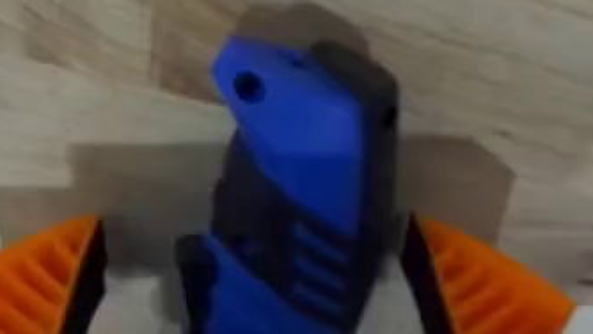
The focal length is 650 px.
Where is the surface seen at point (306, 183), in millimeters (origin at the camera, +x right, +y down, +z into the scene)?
(2, 4, 168)

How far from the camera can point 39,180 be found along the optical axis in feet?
0.645

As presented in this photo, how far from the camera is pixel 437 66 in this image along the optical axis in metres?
0.187

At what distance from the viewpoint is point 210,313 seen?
193 millimetres

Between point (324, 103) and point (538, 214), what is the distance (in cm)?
8.7

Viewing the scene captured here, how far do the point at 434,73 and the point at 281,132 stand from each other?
5.3 centimetres

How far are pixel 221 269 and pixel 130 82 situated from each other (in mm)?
59

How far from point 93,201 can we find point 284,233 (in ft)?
0.226

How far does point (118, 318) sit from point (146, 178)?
58mm

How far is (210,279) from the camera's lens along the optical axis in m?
0.190

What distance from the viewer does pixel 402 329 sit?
23.1 cm

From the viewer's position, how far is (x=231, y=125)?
0.193 metres

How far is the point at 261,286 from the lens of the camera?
0.178 meters

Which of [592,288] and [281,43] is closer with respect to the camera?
[281,43]

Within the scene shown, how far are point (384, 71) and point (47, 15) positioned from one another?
3.75 inches

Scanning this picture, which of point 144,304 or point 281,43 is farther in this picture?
point 144,304

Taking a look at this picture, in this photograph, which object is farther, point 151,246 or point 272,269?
point 151,246

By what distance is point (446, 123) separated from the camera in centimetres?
19.5

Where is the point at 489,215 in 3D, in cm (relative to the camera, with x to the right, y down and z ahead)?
(6.0, 1.6, 21.1)

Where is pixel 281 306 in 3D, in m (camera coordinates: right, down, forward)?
(-0.004, 0.040, 0.184)

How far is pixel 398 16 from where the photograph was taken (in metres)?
0.180
